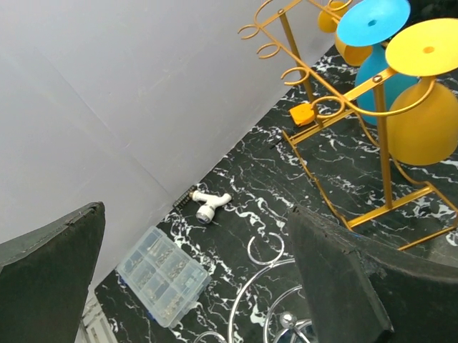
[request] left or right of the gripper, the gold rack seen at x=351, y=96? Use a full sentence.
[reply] In the photo, the gold rack is found to the right of the gripper.
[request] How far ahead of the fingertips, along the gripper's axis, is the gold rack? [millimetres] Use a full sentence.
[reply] The along-axis distance from the fingertips to the gold rack works out to 193 mm.
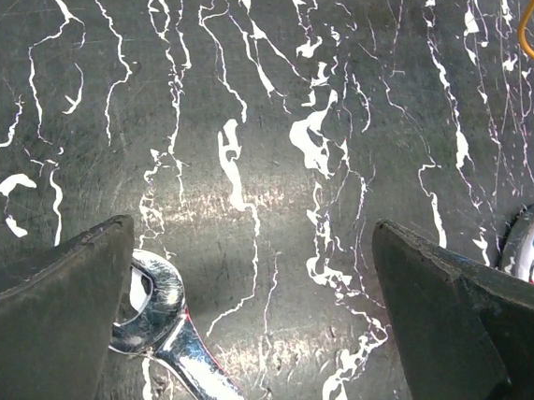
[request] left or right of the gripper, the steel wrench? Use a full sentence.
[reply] In the photo, the steel wrench is found to the left of the gripper.
